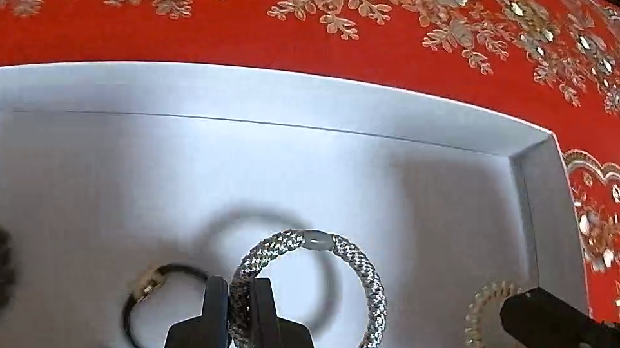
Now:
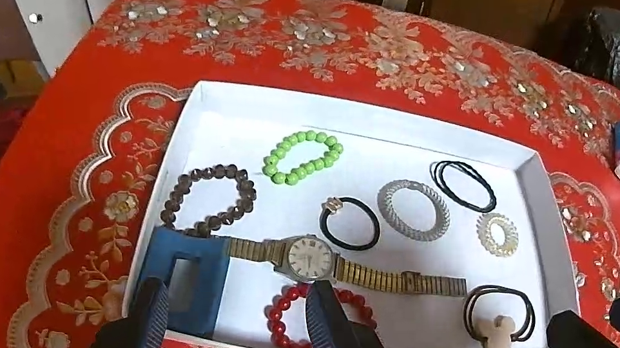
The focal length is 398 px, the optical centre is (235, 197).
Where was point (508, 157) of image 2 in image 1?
[502, 136]
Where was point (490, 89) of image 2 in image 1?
[469, 10]
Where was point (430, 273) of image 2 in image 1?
out of view
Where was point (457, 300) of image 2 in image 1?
out of view
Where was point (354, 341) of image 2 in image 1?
on the gripper
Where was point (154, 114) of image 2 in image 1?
out of view
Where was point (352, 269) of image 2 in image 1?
out of view
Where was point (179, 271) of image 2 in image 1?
out of view
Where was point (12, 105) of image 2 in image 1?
out of view
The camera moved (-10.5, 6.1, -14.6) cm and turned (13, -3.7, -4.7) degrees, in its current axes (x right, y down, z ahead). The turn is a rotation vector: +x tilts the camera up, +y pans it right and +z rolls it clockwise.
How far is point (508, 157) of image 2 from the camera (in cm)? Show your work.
Same point in image 1: (502, 136)
Lens distortion: too large to triangulate
Depth by eye ≈ 32.2 cm
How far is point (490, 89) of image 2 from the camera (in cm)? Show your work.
Same point in image 1: (469, 10)
Lens distortion: too large to triangulate
Depth by eye ≈ 40.7 cm
